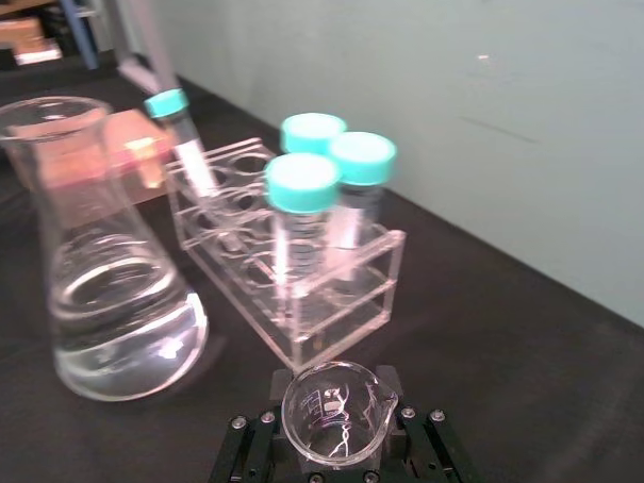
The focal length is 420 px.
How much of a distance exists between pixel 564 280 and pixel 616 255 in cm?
8.8

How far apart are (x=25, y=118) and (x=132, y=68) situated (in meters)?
0.526

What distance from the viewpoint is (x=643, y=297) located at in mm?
547

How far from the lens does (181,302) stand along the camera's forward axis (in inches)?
9.31

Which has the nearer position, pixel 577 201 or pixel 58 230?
pixel 58 230

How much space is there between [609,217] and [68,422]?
23.84 inches

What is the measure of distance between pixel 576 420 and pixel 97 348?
26.1cm

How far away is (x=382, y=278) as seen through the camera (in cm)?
27.2

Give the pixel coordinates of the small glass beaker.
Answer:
(335, 412)

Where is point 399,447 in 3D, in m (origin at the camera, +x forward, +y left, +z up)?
(0.129, -0.024, -0.063)

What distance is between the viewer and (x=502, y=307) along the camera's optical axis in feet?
0.974

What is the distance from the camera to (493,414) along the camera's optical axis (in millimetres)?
236

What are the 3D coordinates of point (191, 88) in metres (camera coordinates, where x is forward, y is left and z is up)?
(0.602, 0.190, 0.222)

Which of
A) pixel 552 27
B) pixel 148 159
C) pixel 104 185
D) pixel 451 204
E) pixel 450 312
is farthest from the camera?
pixel 451 204

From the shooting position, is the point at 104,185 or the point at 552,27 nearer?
the point at 104,185

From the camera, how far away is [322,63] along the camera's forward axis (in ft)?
2.592

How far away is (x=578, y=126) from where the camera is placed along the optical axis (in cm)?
51.3

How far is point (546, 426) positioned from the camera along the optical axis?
232mm
